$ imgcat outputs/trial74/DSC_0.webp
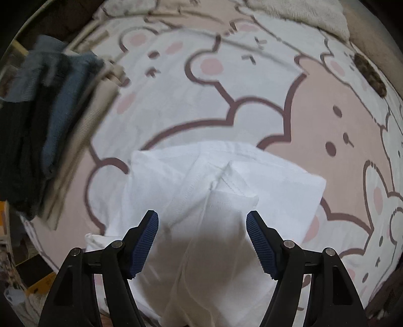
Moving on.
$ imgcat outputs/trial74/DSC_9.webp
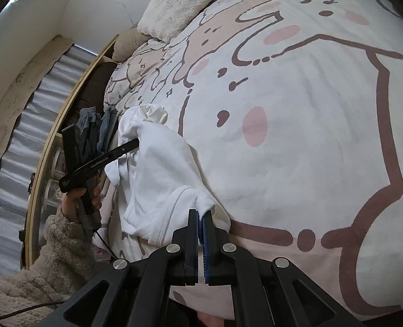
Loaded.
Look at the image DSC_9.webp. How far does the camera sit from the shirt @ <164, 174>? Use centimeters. The shirt @ <164, 174> sits about 19.2 cm away.
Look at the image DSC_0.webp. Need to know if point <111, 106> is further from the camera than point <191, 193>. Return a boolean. true
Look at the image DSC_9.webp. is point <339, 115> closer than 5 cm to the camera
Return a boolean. false
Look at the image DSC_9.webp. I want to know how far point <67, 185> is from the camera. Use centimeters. The depth is 22.3 cm.
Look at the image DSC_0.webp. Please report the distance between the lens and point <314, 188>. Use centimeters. It's about 17.4 cm away.
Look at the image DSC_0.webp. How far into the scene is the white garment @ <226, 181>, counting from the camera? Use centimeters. 18.4 cm, roughly.
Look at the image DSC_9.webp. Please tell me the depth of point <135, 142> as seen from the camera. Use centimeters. About 28.2 cm from the camera.
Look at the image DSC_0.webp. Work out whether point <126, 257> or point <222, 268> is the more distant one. Point <222, 268>, by depth.
